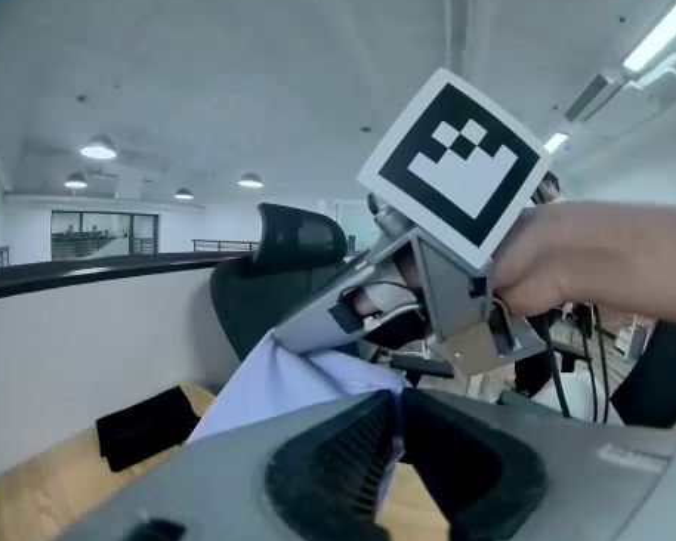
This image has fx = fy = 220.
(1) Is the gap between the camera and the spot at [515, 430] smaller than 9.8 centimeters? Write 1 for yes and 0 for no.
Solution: 1
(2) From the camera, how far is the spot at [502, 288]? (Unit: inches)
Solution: Close to 4.0 inches.
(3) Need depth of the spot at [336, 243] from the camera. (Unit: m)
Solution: Roughly 0.732 meters.
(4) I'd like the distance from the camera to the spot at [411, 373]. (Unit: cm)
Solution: 74.8 centimeters from the camera.
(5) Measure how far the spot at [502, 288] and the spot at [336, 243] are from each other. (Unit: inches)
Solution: Roughly 25.4 inches.
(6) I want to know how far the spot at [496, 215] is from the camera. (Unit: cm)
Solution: I'd estimate 7.4 centimeters.
